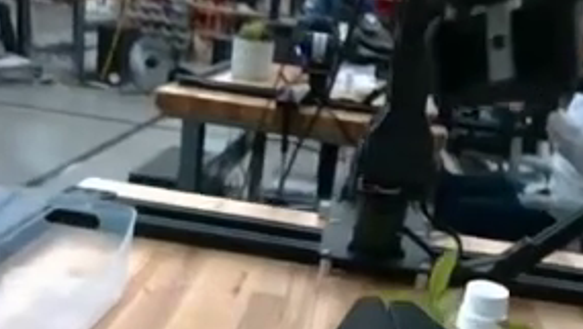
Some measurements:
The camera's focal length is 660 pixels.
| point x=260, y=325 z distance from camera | 61.3 cm |
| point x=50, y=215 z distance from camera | 71.7 cm |
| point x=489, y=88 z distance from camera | 27.4 cm |
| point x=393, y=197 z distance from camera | 73.5 cm |
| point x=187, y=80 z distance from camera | 212.6 cm |
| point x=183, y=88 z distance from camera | 201.1 cm |
